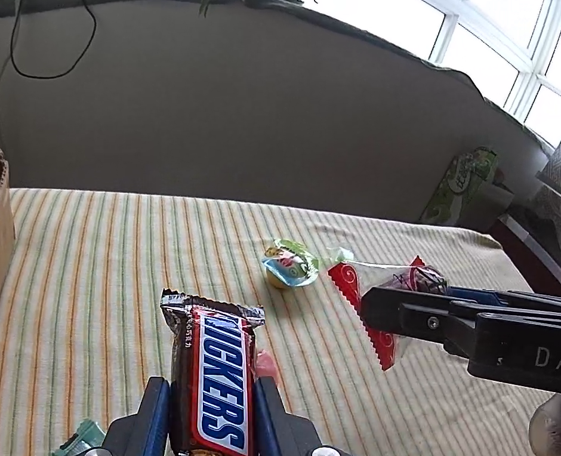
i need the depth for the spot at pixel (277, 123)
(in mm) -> 701
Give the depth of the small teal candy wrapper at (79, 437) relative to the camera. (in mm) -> 121
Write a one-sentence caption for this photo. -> Robot grippers reach over a striped cloth scattered with wrapped sweets, with a Snickers bar standing in front.
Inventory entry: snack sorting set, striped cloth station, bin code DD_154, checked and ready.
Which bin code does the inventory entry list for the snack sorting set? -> The entry lists bin code DD_154.
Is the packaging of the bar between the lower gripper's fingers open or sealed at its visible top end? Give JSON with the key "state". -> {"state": "sealed"}
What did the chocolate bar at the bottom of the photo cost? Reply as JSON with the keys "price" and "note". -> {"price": null, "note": "The photo doesn't show what the bar cost."}
